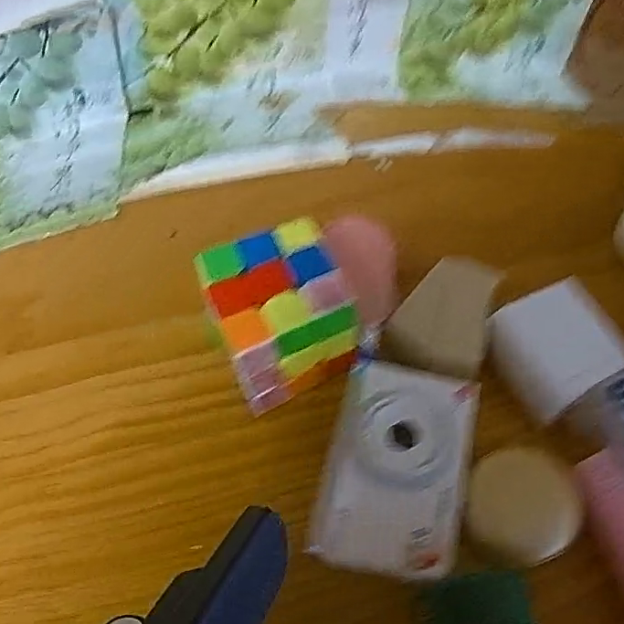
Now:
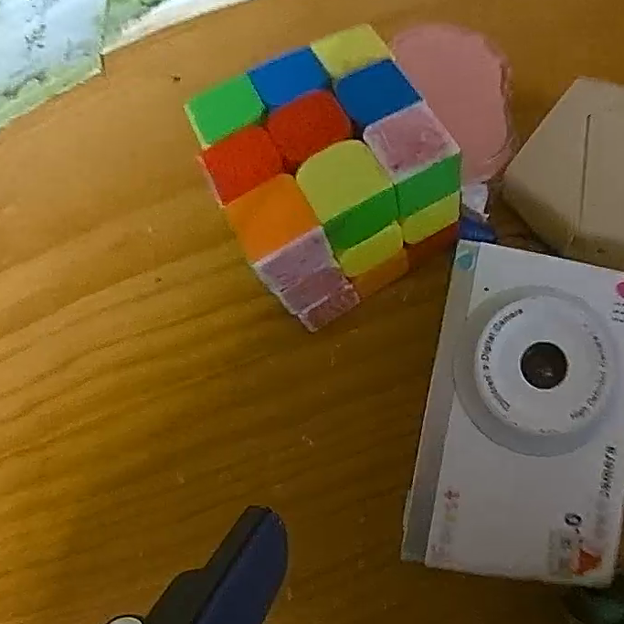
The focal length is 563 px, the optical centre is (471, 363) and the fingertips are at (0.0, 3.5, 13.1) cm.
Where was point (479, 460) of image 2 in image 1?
[359, 492]
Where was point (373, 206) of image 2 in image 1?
[304, 331]
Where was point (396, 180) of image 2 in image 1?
[318, 316]
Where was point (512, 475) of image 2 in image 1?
[380, 503]
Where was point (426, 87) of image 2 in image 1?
[341, 261]
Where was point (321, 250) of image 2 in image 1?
[272, 354]
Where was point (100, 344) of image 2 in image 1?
[104, 410]
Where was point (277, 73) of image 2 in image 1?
[252, 247]
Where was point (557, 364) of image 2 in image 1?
[413, 435]
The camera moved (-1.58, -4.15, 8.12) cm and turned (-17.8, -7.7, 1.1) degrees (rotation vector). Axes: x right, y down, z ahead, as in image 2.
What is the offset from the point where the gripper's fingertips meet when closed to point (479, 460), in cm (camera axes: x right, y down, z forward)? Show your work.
In image 1: (359, 492)
Lens distortion: small
Corrected for the turn = (359, 492) rotated by (17.8, 7.7, -1.1) degrees = (439, 315)
Shift in y = 315 - 460 = -145 px
Pixels from centre = 315 - 363 = -48 px
Depth = (focal length * move down - pixels from centre * move ahead) / shift = (563 * (-4.15) - (-48) * 8.12) / (-145) = (-2336.45 - (-389.76)) / (-145) = -1946.69 / (-145) = 13.4 cm
Right of the camera = (x - centre x) * depth / focal length = (479 - 471) * 13.4 / 563 = 0.2 cm
Down from the camera = (y - centre y) * depth / focal length = (460 - 363) * 13.4 / 563 = 2.3 cm
Offset = (right, down, depth) - fingertips = (0.2, 2.3, 13.4) - (0.0, 3.5, 13.1) = (0.2, -1.2, 0.3) cm
Between the fingers? maybe
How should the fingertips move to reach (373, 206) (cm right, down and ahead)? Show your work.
In image 1: (304, 331)
Lens distortion: small
Corrected for the turn = (304, 331) rotated by (17.8, 7.7, -1.1) degrees = (374, 153)
Shift in y = 153 - 206 = -53 px
Pixels from centre = 153 - 363 = -210 px
Depth = (focal length * move down - pixels from centre * move ahead) / shift = (563 * (-4.15) - (-210) * 8.12) / (-53) = (-2336.45 - (-1705.2)) / (-53) = -631.25 / (-53) = 11.9 cm
Right of the camera ≈ -2.2 cm
Down from the camera ≈ -3.4 cm
Offset = (right, down, depth) - fingertips = (-2.2, -3.4, 11.9) - (0.0, 3.5, 13.1) = (-2.2, -6.9, -1.2) cm
Between the fingers? no
